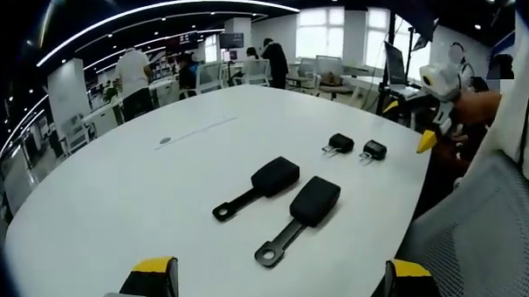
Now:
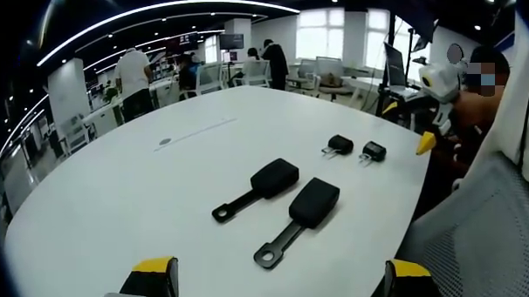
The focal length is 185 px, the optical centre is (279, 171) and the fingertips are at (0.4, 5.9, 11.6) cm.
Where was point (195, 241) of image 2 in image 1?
[198, 238]
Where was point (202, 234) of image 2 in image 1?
[203, 233]
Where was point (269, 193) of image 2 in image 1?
[270, 192]
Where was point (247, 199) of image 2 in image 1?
[248, 197]
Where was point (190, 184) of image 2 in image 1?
[192, 182]
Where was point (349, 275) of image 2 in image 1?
[350, 275]
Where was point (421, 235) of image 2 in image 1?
[421, 234]
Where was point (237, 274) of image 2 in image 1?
[238, 274]
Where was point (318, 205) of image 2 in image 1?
[319, 203]
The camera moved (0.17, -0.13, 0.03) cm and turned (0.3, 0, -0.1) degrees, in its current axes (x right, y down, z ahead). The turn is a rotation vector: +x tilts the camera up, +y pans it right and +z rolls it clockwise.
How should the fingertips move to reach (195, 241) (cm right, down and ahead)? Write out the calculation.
Same point in image 1: (198, 238)
Lens distortion: too large to triangulate
Depth ~ 22.3 cm
Right of the camera ~ -11.7 cm
Down from the camera ~ 9.7 cm
From the fingertips = (right, down, depth) - fingertips = (-11.7, 9.7, 22.3) - (0.4, 5.9, 11.6) = (-12.1, 3.8, 10.7) cm
Between the fingers? no
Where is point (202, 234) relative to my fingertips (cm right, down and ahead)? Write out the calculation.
Same point in image 1: (203, 233)
Lens distortion: too large to triangulate
Depth ~ 23.4 cm
Right of the camera ~ -10.8 cm
Down from the camera ~ 8.9 cm
From the fingertips = (right, down, depth) - fingertips = (-10.8, 8.9, 23.4) - (0.4, 5.9, 11.6) = (-11.2, 3.0, 11.8) cm
Between the fingers? no
